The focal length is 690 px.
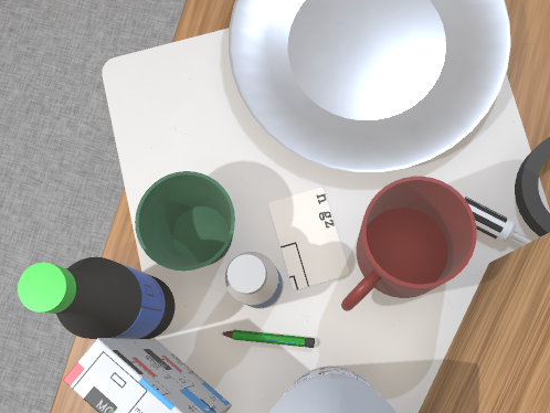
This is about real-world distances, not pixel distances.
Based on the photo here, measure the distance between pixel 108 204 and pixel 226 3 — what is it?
103.2 centimetres

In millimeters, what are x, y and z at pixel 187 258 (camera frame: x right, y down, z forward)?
(-82, 49, 643)

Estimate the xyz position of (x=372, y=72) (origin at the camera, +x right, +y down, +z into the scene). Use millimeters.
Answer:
(93, -128, 664)

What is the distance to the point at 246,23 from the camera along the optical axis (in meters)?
0.669

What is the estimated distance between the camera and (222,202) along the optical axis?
605 millimetres

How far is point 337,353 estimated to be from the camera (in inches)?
24.38

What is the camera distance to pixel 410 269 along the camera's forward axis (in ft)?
2.050

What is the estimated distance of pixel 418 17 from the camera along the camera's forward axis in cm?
67.2

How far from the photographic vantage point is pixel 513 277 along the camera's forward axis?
1.626 feet

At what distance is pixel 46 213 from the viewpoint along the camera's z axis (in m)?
1.654

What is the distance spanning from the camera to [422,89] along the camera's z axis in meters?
0.657

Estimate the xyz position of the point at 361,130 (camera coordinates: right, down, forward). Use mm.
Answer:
(81, -71, 650)

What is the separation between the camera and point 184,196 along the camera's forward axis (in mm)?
623
